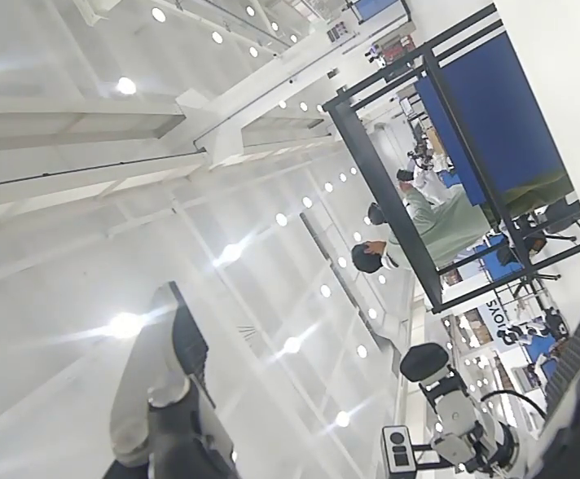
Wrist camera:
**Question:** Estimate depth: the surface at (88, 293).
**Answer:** about 14.5 ft

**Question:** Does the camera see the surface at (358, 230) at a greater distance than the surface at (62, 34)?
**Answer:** yes

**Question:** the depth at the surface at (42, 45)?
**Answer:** about 13.6 ft

